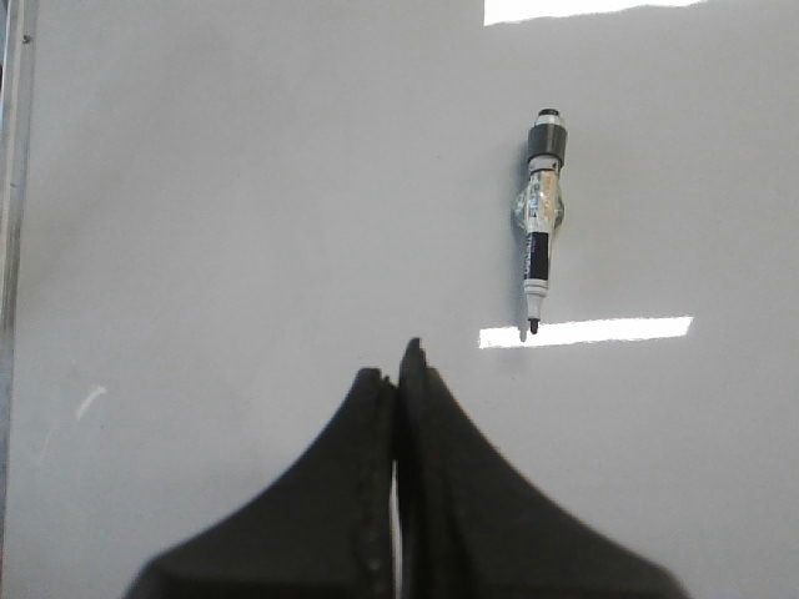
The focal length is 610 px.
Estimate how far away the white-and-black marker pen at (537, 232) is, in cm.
36.1
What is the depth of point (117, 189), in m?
0.407
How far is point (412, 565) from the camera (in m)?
0.089
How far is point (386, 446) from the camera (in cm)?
9.6
